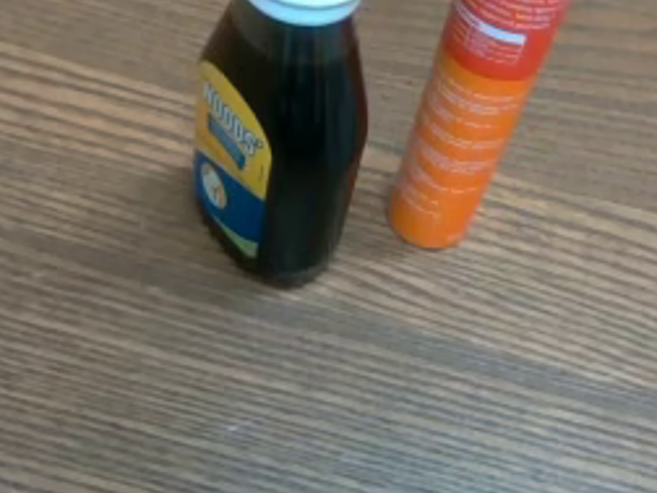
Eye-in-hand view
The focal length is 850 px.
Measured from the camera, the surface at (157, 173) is 27.3 centimeters away.
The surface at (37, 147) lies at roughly 27.2 centimeters from the camera.
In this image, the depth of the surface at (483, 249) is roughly 27.4 centimeters.
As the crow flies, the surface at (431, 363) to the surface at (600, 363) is 5.4 centimeters.
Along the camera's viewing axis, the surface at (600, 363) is 25.4 centimeters out.
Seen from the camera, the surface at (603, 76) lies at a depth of 33.7 centimeters.
